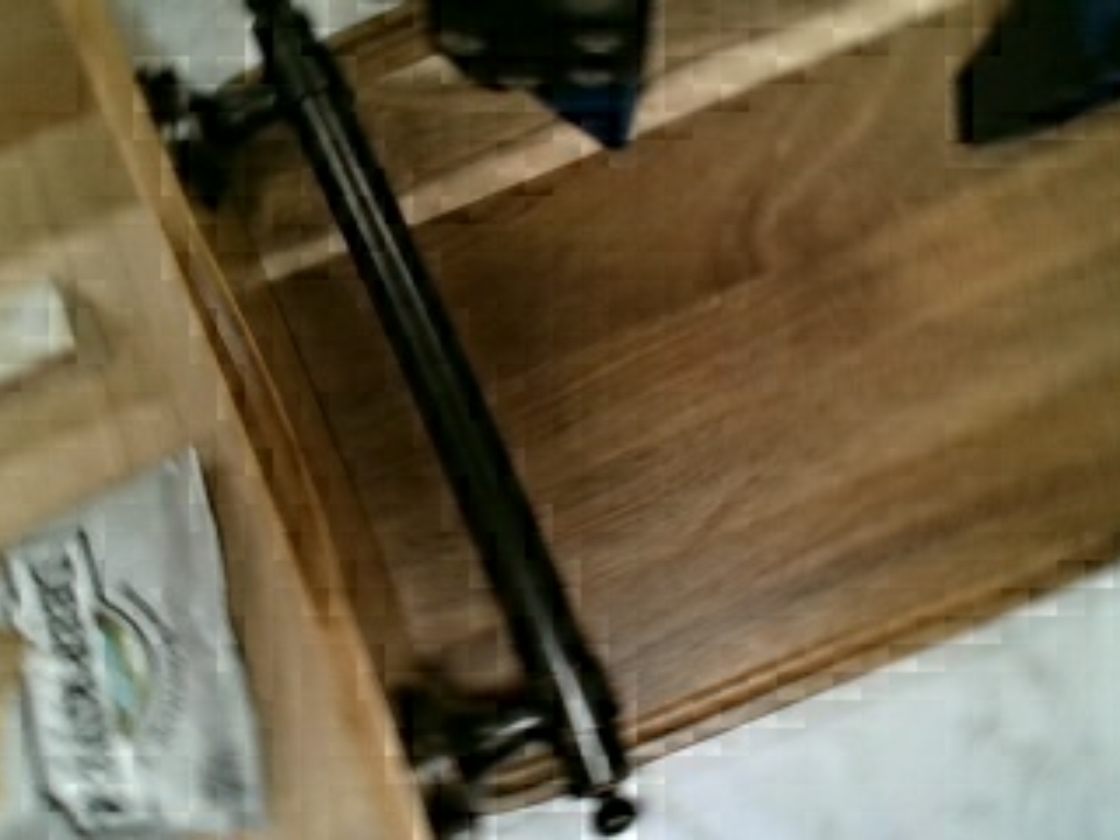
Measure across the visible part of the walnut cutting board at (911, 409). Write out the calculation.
Physical span ≈ 22.2 cm
Edges: (774, 84), (997, 610)
Span in the image = sqrt((997 - 774)^2 + (610 - 84)^2) = 571 px
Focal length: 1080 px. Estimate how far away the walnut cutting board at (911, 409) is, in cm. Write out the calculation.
Distance = focal length * physical span / span in the image = 1080 * 22.2 / 571 = 42.0 cm
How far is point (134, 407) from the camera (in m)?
0.397
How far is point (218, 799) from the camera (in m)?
0.352
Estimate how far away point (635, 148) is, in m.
0.432
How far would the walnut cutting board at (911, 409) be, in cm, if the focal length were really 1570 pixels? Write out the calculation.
Distance = focal length * physical span / span in the image = 1570 * 22.2 / 571 = 61.0 cm
